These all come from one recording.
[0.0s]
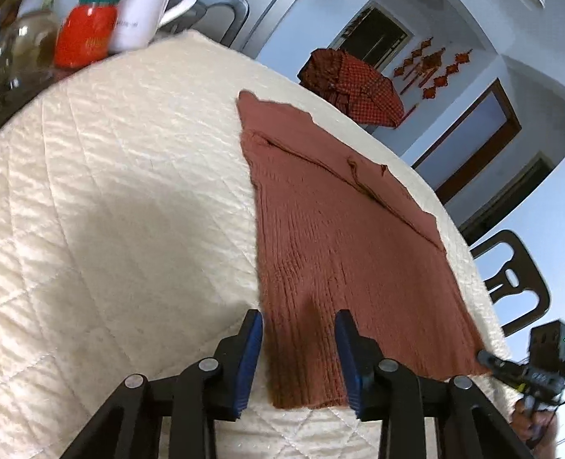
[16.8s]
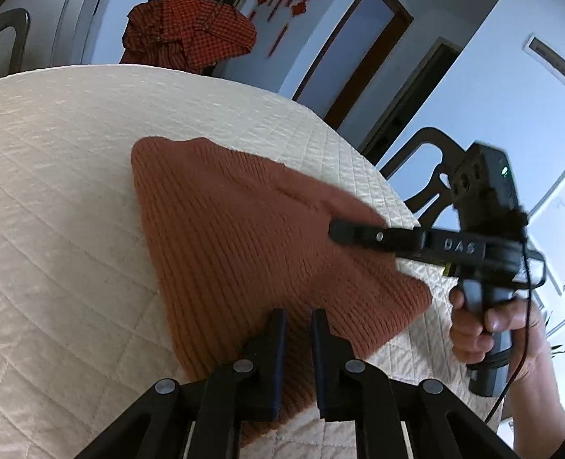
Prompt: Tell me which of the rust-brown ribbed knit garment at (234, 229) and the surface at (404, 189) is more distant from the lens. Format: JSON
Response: {"answer": "surface at (404, 189)"}

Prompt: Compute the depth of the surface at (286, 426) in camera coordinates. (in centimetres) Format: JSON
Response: {"answer_cm": 11.0}

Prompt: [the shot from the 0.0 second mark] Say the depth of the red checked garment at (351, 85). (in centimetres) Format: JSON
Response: {"answer_cm": 92.2}

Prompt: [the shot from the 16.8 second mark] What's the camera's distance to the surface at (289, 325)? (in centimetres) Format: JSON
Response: {"answer_cm": 12.9}

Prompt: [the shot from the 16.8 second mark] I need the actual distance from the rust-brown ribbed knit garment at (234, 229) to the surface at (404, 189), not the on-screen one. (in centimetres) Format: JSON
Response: {"answer_cm": 95.7}

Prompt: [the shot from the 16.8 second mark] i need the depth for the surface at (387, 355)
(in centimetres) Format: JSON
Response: {"answer_cm": 17.6}

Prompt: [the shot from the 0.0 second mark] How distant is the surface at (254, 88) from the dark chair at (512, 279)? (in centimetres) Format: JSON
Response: {"answer_cm": 101.7}

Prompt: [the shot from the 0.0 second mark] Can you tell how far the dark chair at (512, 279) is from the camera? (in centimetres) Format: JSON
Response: {"answer_cm": 64.2}

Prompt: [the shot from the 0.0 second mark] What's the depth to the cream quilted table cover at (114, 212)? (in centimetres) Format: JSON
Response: {"answer_cm": 12.0}

